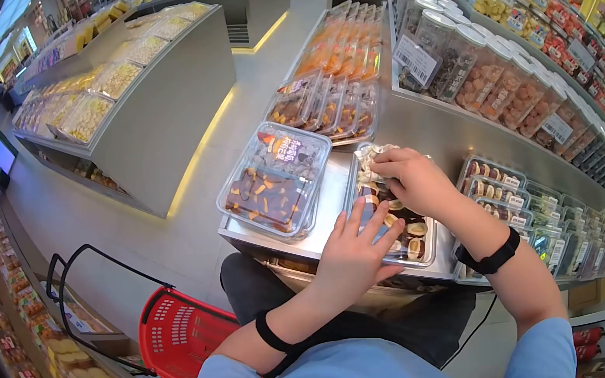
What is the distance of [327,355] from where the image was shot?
335mm

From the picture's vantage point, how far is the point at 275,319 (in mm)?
315

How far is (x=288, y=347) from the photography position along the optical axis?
0.405m

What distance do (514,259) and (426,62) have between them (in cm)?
32.1

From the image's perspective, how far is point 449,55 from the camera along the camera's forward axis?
30.4 centimetres

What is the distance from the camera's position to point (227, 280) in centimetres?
60.4

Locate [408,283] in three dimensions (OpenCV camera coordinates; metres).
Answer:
(0.421, 0.382, 0.844)

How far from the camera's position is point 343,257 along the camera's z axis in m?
0.311

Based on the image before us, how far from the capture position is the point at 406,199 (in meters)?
0.319

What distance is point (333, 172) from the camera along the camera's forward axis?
54.7 cm

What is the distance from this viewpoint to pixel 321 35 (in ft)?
2.450

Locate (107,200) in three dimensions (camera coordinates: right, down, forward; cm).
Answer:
(-115.3, 7.1, 106.5)

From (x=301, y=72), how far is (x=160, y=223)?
1059 millimetres

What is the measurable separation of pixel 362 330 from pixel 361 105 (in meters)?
0.542

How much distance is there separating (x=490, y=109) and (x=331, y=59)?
447 mm

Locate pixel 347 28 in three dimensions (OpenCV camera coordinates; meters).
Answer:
(0.150, -0.570, 0.704)
